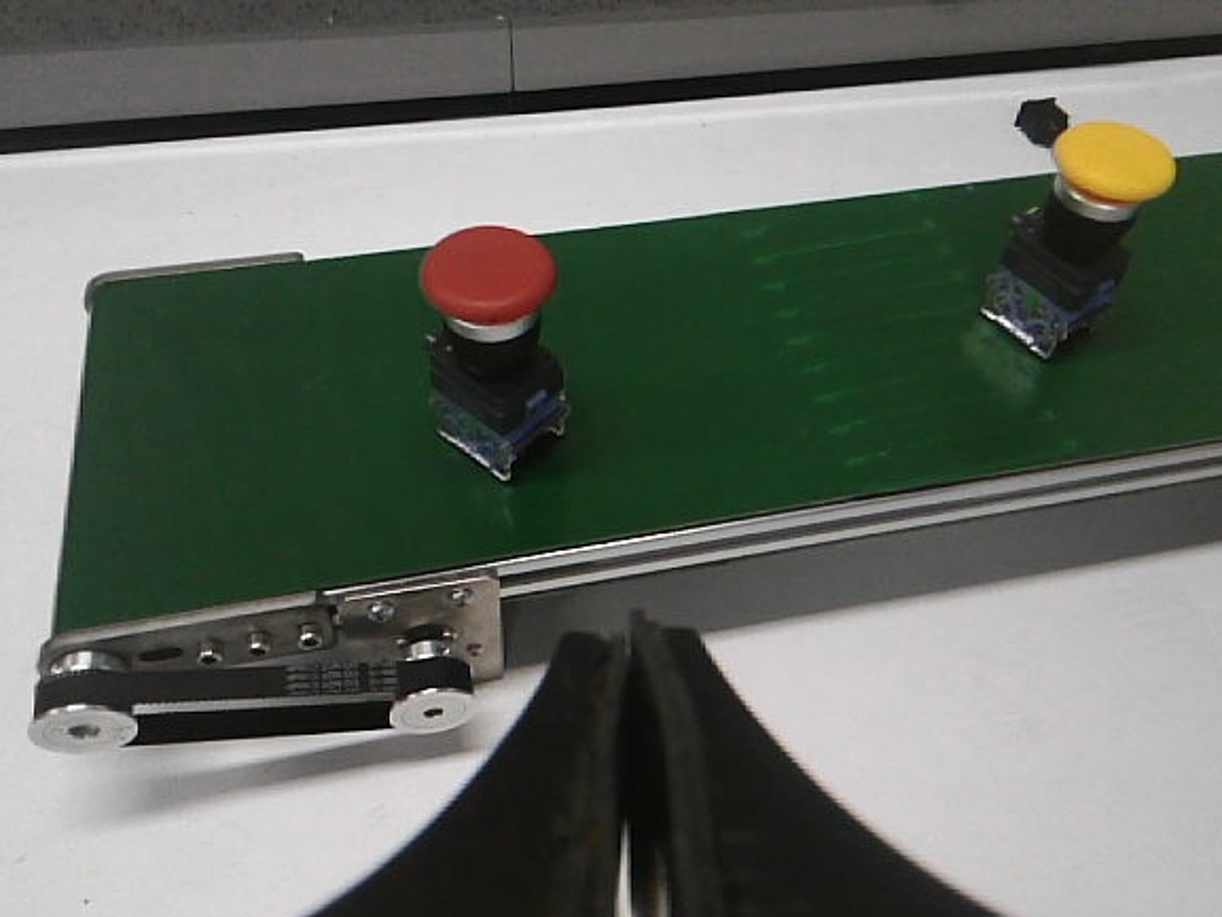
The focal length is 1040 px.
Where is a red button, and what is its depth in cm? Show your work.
Position in the image: (490, 274)
Opposite edges: (420, 275), (555, 275)
Size in the image = 555 - 420 = 135 px
True size ~ 3.7 cm
Depth = focal length * true size / size in the image = 1040 * 3.7 / 135 = 28.5 cm
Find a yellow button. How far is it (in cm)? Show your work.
Position in the image: (1108, 159)
Opposite edges: (1055, 162), (1174, 162)
Size in the image = 1174 - 1055 = 119 px
True size ~ 3.6 cm
Depth = focal length * true size / size in the image = 1040 * 3.6 / 119 = 31.5 cm
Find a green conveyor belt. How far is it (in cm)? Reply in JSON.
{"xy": [769, 358], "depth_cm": 37.8}
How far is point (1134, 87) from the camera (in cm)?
61.9
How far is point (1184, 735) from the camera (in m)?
0.368
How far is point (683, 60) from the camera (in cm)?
58.3
